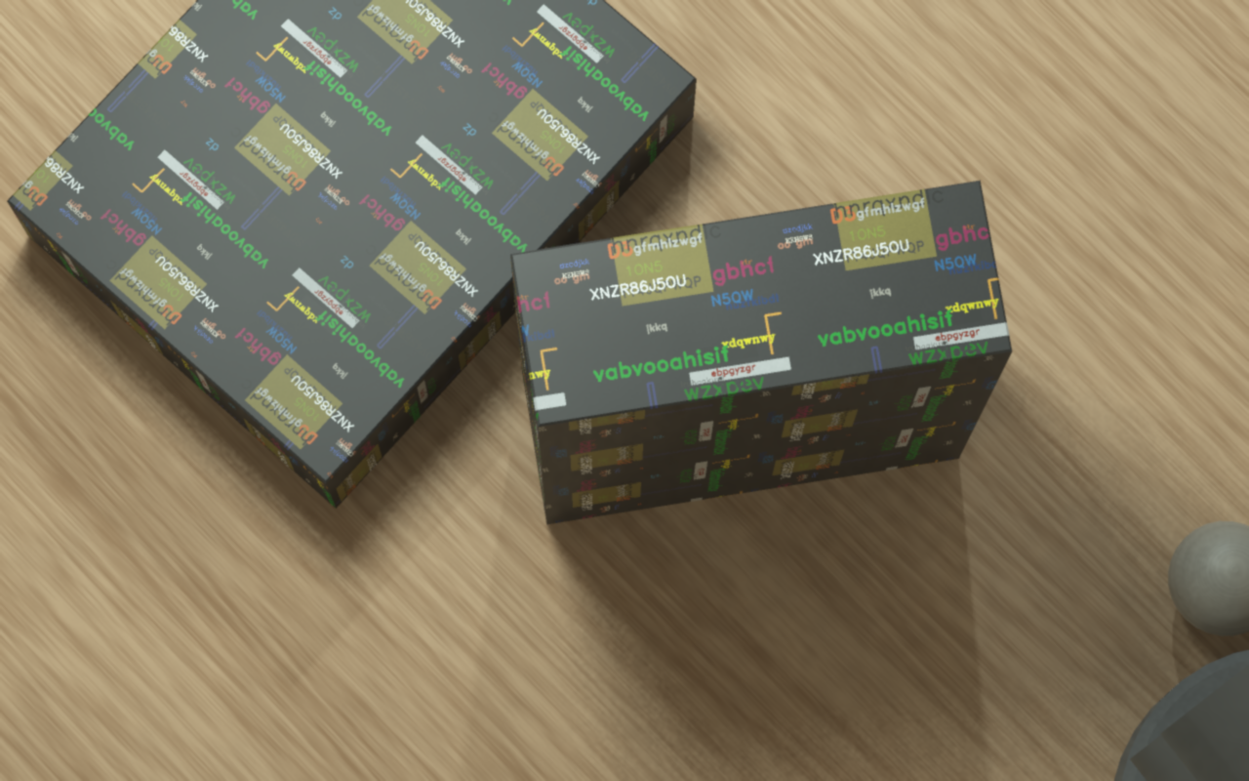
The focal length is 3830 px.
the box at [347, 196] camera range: 1.42 meters.
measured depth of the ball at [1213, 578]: 1.41 meters.
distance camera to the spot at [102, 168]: 1.42 meters.
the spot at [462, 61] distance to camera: 1.43 meters.
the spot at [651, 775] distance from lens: 1.43 meters.
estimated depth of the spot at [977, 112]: 1.49 meters.
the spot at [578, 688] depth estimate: 1.44 meters.
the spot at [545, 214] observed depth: 1.42 meters.
